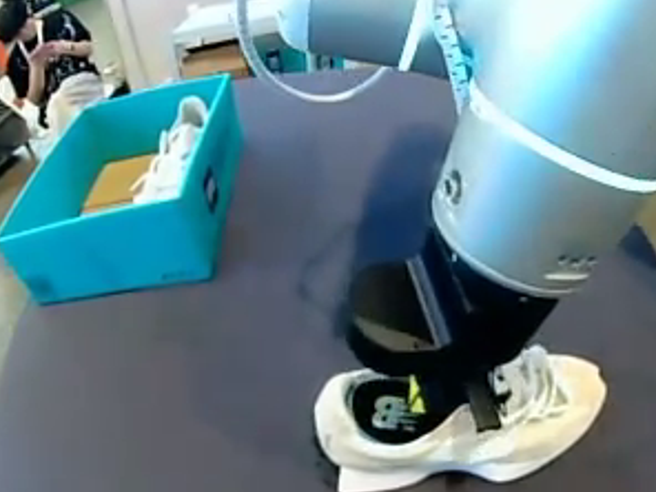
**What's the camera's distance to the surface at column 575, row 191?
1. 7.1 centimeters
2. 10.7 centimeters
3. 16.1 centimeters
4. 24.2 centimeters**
3.

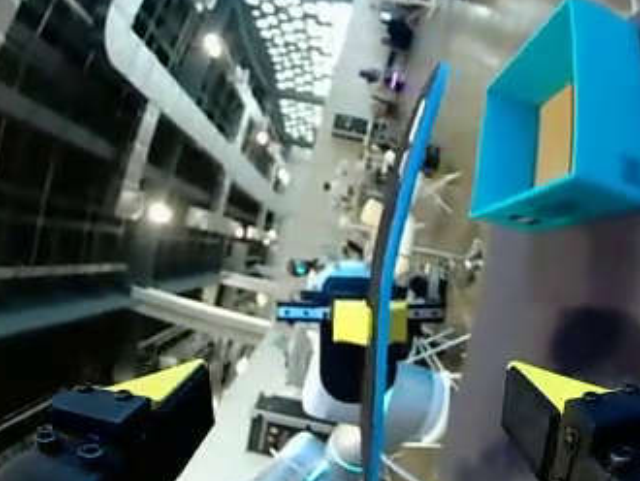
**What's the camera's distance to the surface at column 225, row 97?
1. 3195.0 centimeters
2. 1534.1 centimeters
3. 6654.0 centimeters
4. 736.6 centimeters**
4.

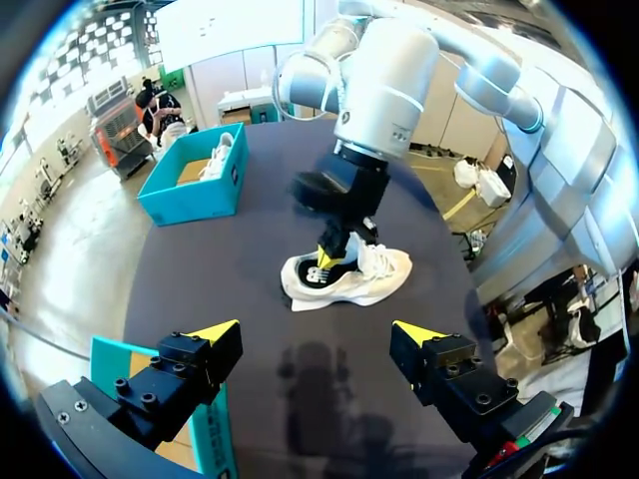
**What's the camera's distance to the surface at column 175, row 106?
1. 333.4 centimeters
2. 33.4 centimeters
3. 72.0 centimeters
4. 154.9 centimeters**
4.

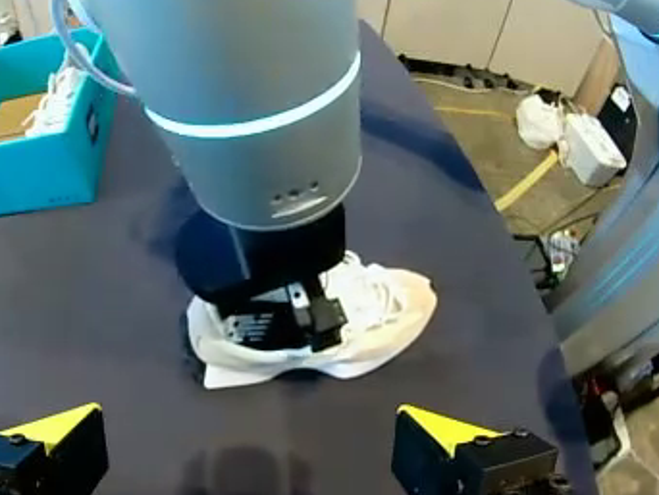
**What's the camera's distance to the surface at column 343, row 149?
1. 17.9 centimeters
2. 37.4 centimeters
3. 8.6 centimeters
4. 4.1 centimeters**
1.

